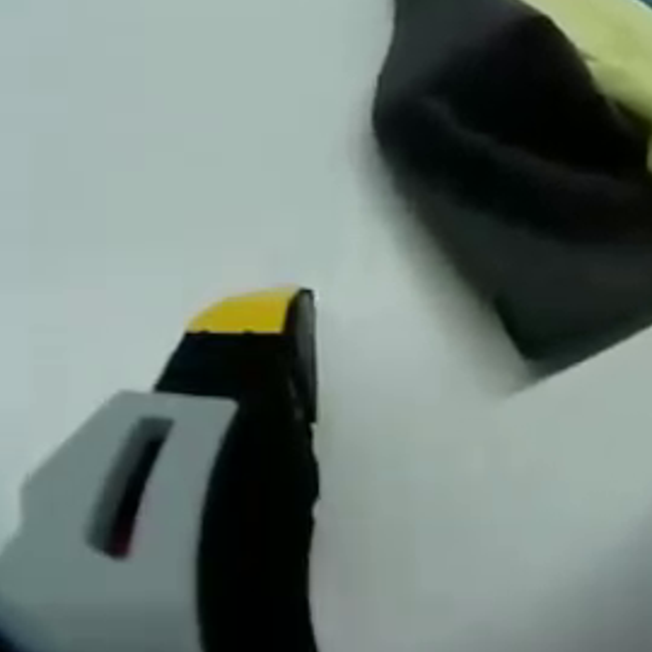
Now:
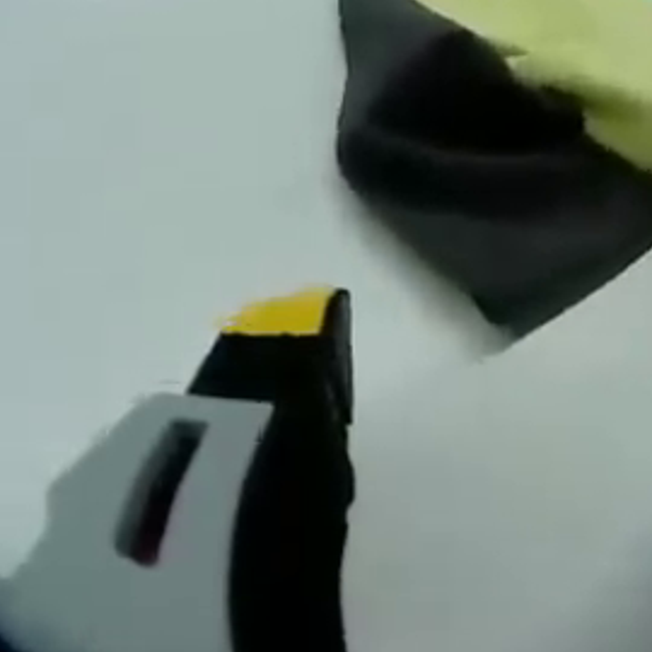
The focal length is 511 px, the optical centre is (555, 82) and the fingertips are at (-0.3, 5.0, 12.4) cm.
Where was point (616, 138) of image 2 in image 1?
out of view
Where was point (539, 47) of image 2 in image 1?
[613, 60]
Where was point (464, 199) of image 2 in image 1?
[513, 205]
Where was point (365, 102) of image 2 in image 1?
[421, 70]
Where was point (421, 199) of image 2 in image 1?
[460, 192]
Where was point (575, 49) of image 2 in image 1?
[647, 74]
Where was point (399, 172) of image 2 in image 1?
[446, 157]
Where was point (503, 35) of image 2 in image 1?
[579, 36]
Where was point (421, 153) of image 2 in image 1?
[478, 141]
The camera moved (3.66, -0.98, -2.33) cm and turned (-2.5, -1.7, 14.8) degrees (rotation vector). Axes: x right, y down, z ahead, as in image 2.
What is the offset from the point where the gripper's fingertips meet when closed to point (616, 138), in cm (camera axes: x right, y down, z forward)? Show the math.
Same point in image 1: out of view, so can't triangulate
Estimated depth ≈ 23.2 cm
Right of the camera = (x − centre x) × depth ÷ focal length = (616 − 555) × 23.2 ÷ 511 = 2.8 cm
Down from the camera = (y − centre y) × depth ÷ focal length = (138 − 82) × 23.2 ÷ 511 = 2.5 cm
Offset = (right, down, depth) − fingertips = (2.8, 2.5, 23.2) − (-0.3, 5.0, 12.4) = (3.1, -2.5, 10.8) cm
Between the fingers? no
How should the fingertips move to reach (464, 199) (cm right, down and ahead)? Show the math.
Same point in image 1: (513, 205)
Lens distortion: small
With the camera's turn undone = (513, 205) rotated by (2.5, 1.7, -14.8) degrees = (558, 186)
Shift in x = 558 − 464 = 94 px
Pixels from centre = 558 − 555 = 3 px
Depth = (focal length × move right − pixels from centre × move ahead) ÷ shift = (511 × 3.66 − 3 × (-2.33)) ÷ 94 = (1870.26 − (-6.99)) ÷ 94 = 1877.25 ÷ 94 = 20.0 cm
Right of the camera ≈ -3.7 cm
Down from the camera ≈ 4.7 cm
Offset = (right, down, depth) − fingertips = (-3.7, 4.7, 20.0) − (-0.3, 5.0, 12.4) = (-3.4, -0.3, 7.6) cm
Between the fingers? no
